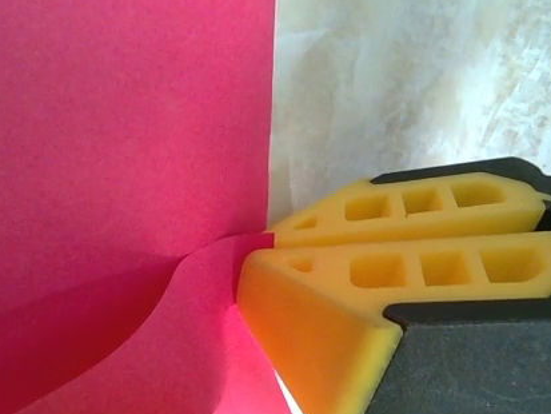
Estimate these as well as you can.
How far off is the surface at x=447, y=275 from the surface at x=83, y=167, in centimeters?
The distance is about 6.3 cm.
Compute the depth of the surface at x=295, y=4 in camera coordinates. In centimeters, please.
The depth is 10.9 cm.
Determine whether the surface at x=442, y=317 is positioned at a distance of less than 11 cm from the camera. (Y/N)
Y
From this vantage point, how far off is the surface at x=447, y=275, in centimeters?
It's 9.2 cm away.
Of the two, the surface at x=116, y=318 and the surface at x=16, y=130, which one is farther back?
My answer is the surface at x=116, y=318.
Say whether the surface at x=482, y=311 is located less than 20 cm from the camera that shot this. (Y/N)
Y
what depth is the surface at x=83, y=167 at
In centimeters, please.
About 7.7 cm.
